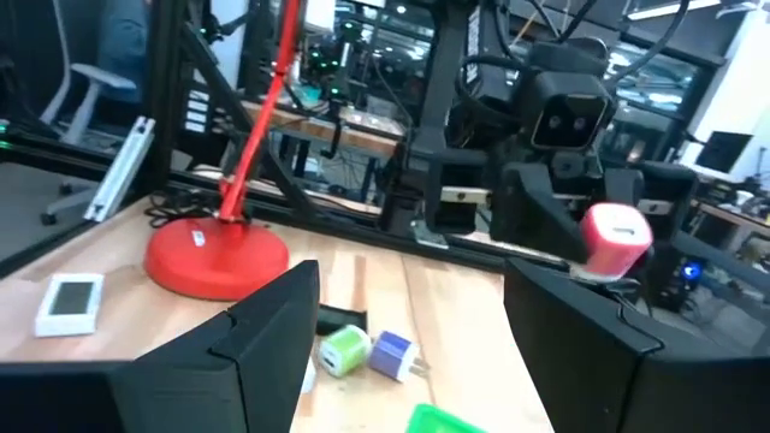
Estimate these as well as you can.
Aligning with the white charger near (67,312). Lateral correction? Vertical correction? left 0.250 metres, down 0.119 metres
how much further forward from the fingertips to the white charger near (67,312) about 0.153 metres
